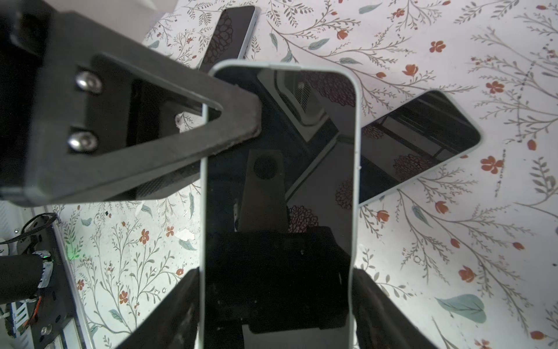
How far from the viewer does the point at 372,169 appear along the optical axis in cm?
21.4

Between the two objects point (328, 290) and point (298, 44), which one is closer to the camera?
point (328, 290)

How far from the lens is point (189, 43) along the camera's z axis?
0.387m

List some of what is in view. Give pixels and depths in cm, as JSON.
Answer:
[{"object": "phone", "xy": [317, 151], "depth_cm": 9.7}, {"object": "worktop", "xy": [452, 242], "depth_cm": 18.4}]

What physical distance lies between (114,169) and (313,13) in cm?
35.7

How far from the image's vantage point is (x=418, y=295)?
18.1 cm

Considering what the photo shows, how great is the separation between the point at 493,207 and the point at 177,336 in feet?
0.869

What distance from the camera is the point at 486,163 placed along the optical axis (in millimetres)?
192

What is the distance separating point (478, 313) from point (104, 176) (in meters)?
0.275

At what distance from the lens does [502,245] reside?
0.173m

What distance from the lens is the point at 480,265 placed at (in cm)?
17.4

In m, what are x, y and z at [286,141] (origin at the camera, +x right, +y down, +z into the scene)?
(0.005, -0.013, 0.095)

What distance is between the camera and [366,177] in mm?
213

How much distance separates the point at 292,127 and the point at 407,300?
7.70 inches

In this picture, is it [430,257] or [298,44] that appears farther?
[298,44]

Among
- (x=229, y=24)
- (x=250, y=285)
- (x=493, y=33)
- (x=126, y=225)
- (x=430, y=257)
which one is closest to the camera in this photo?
(x=250, y=285)

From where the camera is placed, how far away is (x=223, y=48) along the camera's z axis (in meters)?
0.336

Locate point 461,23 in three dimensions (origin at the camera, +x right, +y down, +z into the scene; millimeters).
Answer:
(226, -167, 237)
